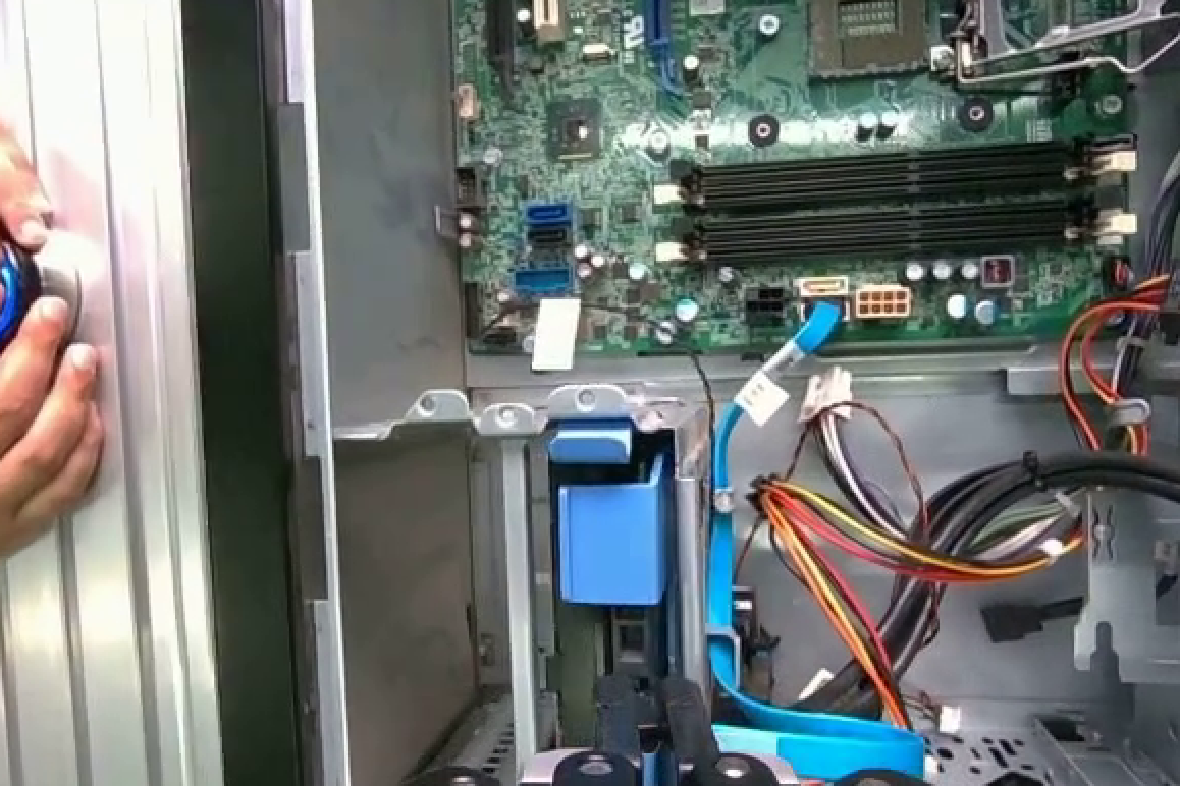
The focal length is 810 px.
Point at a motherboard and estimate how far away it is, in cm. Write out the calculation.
Location: (726, 119)
Opposite edges: (457, 130), (1128, 130)
Apparent span = 1128 - 457 = 671 px
Real span ≈ 24.4 cm
Distance = focal length * real span / apparent span = 810 * 24.4 / 671 = 29.5 cm
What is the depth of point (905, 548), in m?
0.240
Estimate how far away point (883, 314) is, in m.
0.285
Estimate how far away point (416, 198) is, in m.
0.289
